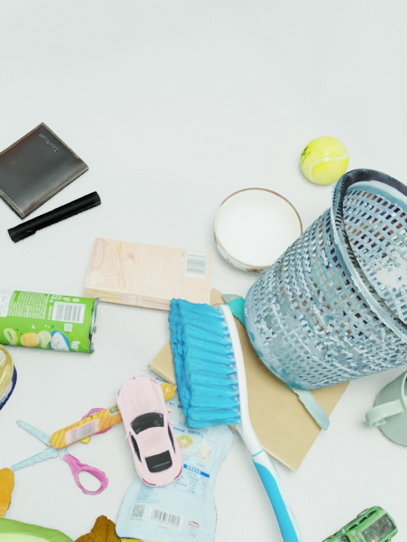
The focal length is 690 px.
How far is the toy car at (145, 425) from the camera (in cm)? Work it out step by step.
Edges: (134, 377), (165, 485)
Actual size ≈ 12.4 cm
Size in the image = √((165 − 134)² + (485 − 377)²) = 112 px
Distance = focal length × actual size / size in the image = 690 × 12.4 / 112 = 76.4 cm
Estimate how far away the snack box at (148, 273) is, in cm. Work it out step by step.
Edges: (86, 272), (211, 289)
Actual size ≈ 16.0 cm
Size in the image = √((211 − 86)² + (289 − 272)²) = 126 px
Distance = focal length × actual size / size in the image = 690 × 16.0 / 126 = 87.6 cm
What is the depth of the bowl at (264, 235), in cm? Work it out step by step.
Edges: (213, 229), (303, 229)
Actual size ≈ 11.6 cm
Size in the image = 303 − 213 = 90 px
Distance = focal length × actual size / size in the image = 690 × 11.6 / 90 = 88.9 cm
